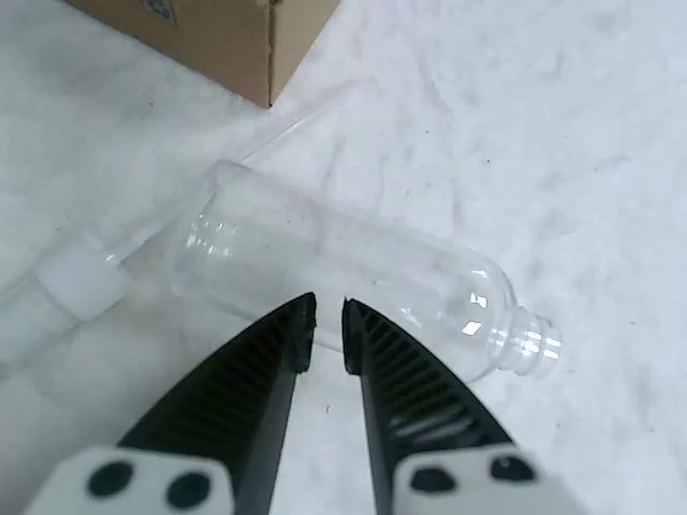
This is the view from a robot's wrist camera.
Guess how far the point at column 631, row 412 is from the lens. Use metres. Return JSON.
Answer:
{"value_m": 0.178}
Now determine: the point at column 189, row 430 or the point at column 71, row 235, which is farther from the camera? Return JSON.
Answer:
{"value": "point at column 71, row 235"}
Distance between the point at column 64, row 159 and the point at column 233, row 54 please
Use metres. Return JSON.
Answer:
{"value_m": 0.066}
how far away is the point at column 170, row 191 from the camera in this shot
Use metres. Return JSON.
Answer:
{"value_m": 0.167}
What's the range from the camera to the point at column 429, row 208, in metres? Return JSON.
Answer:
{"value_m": 0.186}
